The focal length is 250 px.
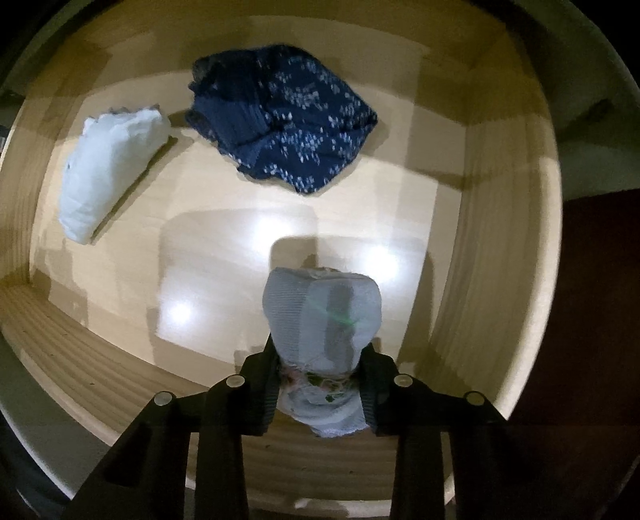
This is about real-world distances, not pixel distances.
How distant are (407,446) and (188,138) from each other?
28.6 cm

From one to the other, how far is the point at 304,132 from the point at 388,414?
179 millimetres

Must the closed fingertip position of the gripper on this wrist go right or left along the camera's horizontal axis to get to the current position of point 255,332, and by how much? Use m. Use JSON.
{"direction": "left", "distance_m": 0.061}

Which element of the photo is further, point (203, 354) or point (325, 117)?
point (203, 354)

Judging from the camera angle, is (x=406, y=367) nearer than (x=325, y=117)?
No

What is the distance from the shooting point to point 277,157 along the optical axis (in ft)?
0.57

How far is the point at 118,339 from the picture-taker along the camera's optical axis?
0.21 meters

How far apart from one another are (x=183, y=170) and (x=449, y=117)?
29.0 cm

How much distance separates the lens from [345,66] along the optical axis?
0.20 metres

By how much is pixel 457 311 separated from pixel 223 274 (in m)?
0.21

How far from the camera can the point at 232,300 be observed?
21.5 cm

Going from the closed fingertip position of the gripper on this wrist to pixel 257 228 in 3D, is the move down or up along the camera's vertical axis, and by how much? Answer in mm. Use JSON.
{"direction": "up", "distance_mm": 76}

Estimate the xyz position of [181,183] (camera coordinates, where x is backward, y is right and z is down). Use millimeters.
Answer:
(-204, -136, -89)

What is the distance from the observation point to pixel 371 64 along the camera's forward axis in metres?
0.20

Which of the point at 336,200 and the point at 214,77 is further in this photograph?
the point at 336,200

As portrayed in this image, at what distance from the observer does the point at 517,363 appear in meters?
0.10

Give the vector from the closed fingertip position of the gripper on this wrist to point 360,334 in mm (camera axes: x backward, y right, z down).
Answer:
(35, 15, -12)

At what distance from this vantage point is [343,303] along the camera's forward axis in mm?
93

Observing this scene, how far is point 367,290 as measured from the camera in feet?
0.32

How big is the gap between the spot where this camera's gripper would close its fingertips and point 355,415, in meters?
0.04

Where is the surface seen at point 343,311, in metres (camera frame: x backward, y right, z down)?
(-0.093, 0.009, 0.014)

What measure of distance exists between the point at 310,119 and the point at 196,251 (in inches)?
6.01

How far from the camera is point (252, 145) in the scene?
6.69 inches

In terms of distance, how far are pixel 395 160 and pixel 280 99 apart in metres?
0.12

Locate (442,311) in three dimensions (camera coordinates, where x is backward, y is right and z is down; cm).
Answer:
(-21.3, 11.7, 3.7)
